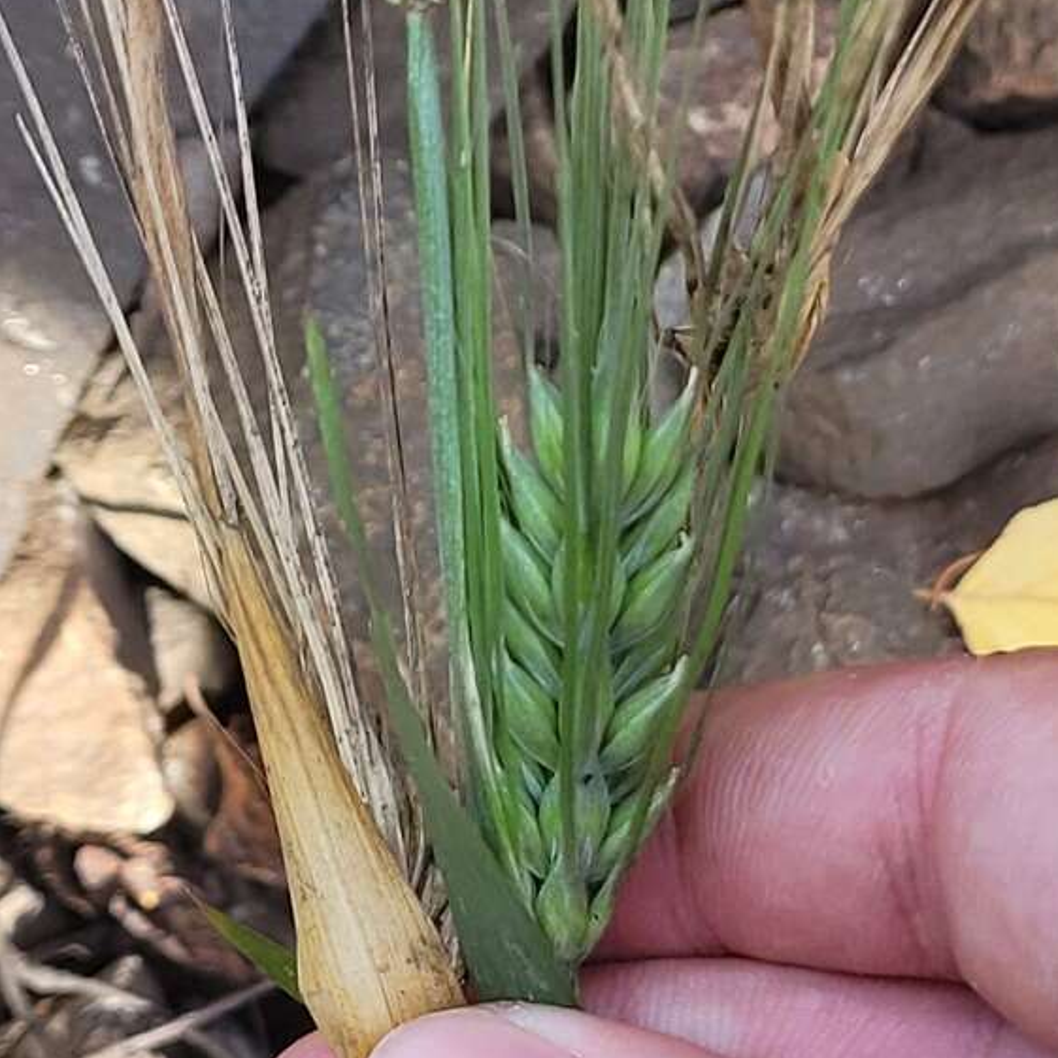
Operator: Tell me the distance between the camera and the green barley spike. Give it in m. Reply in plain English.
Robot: The range from the camera to the green barley spike is 0.216 meters.
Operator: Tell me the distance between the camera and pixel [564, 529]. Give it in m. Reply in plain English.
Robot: The range from the camera to pixel [564, 529] is 0.212 meters.
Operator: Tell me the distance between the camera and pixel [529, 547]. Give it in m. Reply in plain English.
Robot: The range from the camera to pixel [529, 547] is 0.216 meters.
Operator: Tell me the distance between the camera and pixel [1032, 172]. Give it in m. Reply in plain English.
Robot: The range from the camera to pixel [1032, 172] is 0.331 meters.
